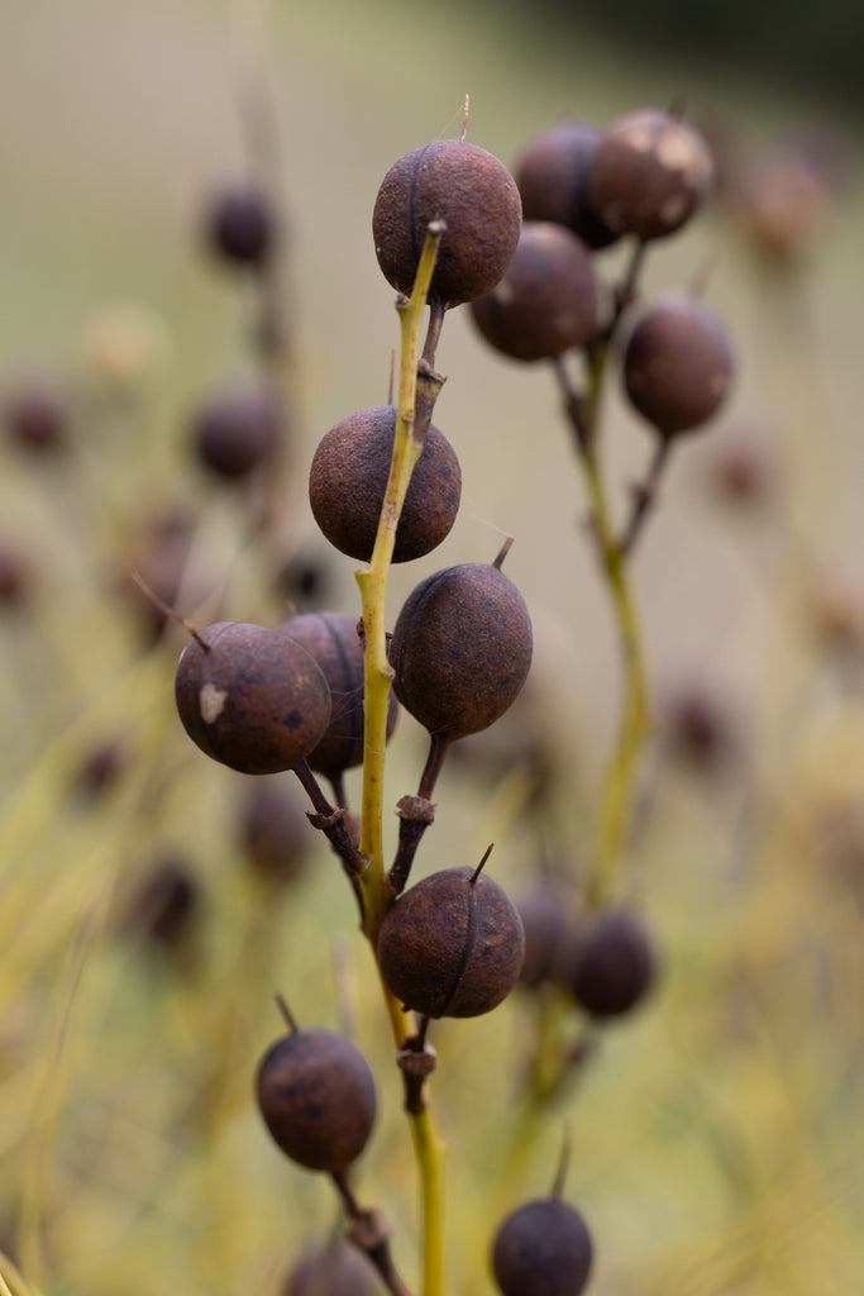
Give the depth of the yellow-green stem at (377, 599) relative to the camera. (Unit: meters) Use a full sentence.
In camera coordinates, the yellow-green stem at (377, 599) has a depth of 0.109 meters.

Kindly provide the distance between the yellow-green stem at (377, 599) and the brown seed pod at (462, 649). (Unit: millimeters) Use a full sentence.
In the real scene, the yellow-green stem at (377, 599) and the brown seed pod at (462, 649) are separated by 7 millimeters, point to point.

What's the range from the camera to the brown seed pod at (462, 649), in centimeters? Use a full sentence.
Looking through the camera, the brown seed pod at (462, 649) is about 11.5 centimeters away.

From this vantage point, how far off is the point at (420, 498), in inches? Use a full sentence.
Relative to the camera, the point at (420, 498) sits at a depth of 4.5 inches.

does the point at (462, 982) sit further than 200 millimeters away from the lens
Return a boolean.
false

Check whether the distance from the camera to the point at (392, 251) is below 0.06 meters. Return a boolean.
false

